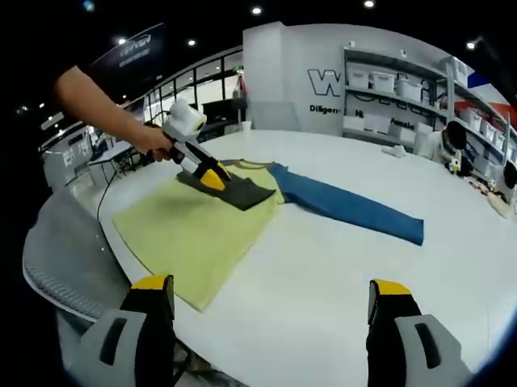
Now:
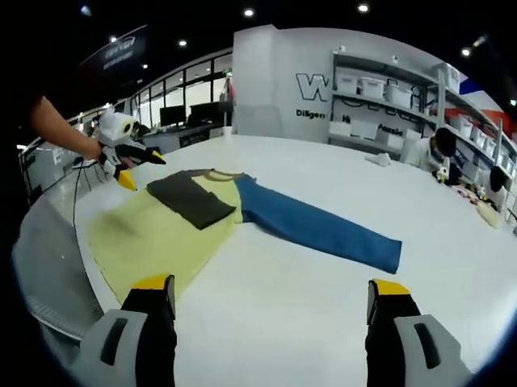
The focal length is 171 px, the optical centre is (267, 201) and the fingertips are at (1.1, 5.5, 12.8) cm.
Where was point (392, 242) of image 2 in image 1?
[415, 220]
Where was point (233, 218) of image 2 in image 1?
[275, 200]
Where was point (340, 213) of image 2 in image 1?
[368, 196]
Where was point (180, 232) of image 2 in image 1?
[223, 214]
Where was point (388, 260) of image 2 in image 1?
[414, 234]
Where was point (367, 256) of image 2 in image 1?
[396, 231]
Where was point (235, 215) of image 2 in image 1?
[276, 197]
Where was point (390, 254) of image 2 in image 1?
[414, 229]
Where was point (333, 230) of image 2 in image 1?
[365, 210]
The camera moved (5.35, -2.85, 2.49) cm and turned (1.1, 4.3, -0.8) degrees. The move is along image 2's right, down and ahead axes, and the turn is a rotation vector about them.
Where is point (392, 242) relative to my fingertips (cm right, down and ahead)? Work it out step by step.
Same point in image 1: (415, 220)
Lens distortion: too large to triangulate
Depth: about 25.5 cm
Right of the camera: about 23.5 cm
Down from the camera: about 7.7 cm
Offset = (right, down, depth) - fingertips = (23.5, 7.7, 25.5) - (1.1, 5.5, 12.8) = (22.4, 2.2, 12.7) cm
If I closed now, would that point be between the fingertips? no
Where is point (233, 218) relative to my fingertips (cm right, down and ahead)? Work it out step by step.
Same point in image 1: (275, 200)
Lens distortion: small
Without the rotation = (275, 200) rotated by (-1.1, -4.3, 0.8) degrees = (262, 203)
Shift in x = 262 - 233 = 29 px
Pixels from centre = 262 - 267 = -5 px
Depth = (focal length * move right - pixels from centre * move ahead) / shift = (171 * 5.35 - (-5) * 2.49) / 29 = (914.85 - (-12.45)) / 29 = 927.3 / 29 = 32.0 cm
Right of the camera: about -6.5 cm
Down from the camera: about 3.3 cm
Offset = (right, down, depth) - fingertips = (-6.5, 3.3, 32.0) - (1.1, 5.5, 12.8) = (-7.6, -2.2, 19.2) cm
If I closed now, would that point be between the fingertips? no
